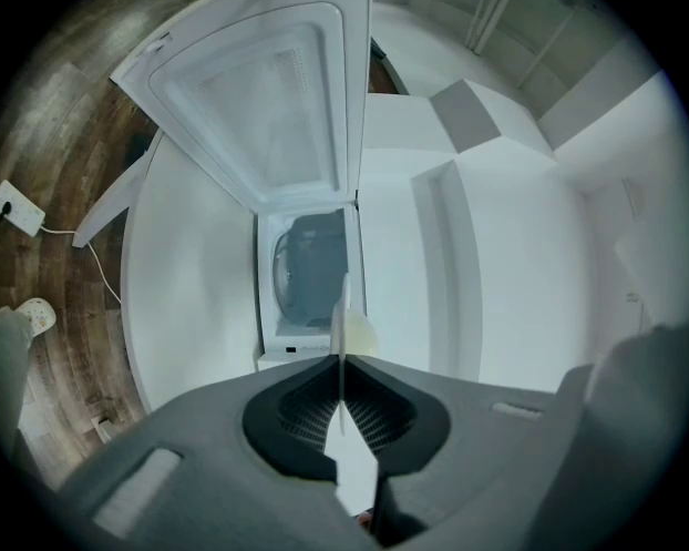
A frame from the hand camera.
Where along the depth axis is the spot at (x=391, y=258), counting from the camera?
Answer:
0.702 m, roughly.
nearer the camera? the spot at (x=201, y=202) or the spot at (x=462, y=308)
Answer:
The spot at (x=201, y=202) sits closer.
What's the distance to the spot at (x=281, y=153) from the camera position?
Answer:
That's 0.213 m.
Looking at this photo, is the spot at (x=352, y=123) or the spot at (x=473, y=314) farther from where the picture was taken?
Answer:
It would be the spot at (x=473, y=314).
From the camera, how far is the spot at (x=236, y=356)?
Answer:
Estimated at 0.279 m.
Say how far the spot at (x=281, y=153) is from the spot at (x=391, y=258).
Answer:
Estimated: 0.584 m.
